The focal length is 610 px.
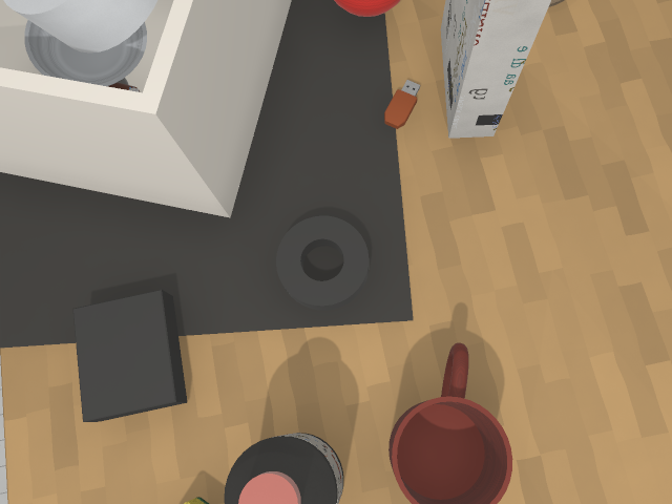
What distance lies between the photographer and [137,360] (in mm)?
426

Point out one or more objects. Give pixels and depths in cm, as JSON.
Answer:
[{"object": "box", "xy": [128, 356], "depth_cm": 42.7}, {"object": "mug", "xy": [450, 445], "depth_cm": 42.3}, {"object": "plug", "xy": [401, 105], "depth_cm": 48.6}]

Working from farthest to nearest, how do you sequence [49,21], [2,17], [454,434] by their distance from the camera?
[2,17] > [454,434] > [49,21]

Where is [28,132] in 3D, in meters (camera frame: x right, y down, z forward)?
(-0.197, -0.076, 0.389)

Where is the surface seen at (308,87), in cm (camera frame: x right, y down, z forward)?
(-2.3, -13.7, 50.5)

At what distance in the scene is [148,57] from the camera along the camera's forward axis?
0.518 metres

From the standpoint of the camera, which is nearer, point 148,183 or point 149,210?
point 148,183

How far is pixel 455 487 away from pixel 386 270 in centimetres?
16.0

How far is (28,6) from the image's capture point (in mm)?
378

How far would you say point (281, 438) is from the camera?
0.347 metres

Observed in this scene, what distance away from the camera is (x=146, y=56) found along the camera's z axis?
519 mm

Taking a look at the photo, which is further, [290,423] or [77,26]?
[290,423]

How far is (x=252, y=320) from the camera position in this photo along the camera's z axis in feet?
1.496

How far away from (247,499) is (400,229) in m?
0.236

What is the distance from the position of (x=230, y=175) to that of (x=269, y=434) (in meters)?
0.192

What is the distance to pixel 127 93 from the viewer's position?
0.319 meters

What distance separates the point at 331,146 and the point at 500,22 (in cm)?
18.0

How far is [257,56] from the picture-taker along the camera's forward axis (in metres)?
0.466
